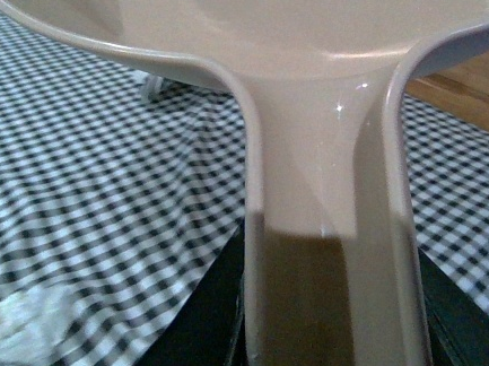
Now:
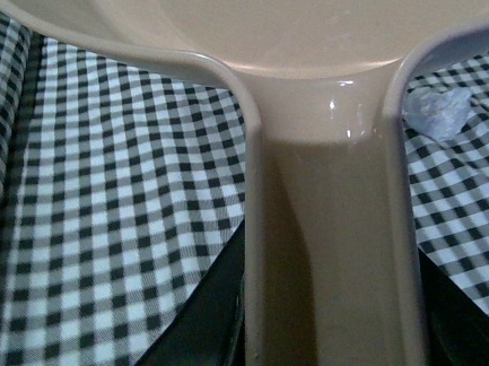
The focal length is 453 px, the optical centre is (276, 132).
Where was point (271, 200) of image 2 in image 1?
moved
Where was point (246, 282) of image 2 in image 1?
on the gripper
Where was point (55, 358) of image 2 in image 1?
out of view
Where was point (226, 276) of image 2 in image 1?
on the gripper
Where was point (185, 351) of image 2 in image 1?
on the gripper
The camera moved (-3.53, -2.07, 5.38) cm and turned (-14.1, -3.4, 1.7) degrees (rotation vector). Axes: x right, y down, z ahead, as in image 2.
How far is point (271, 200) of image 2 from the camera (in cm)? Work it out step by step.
Match in image 1: it moved, so can't triangulate
Depth by eye ≈ 8.2 cm
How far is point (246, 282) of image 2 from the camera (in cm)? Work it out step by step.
Match in image 1: it moves with the camera, so can't triangulate
Depth by eye ≈ 7.4 cm
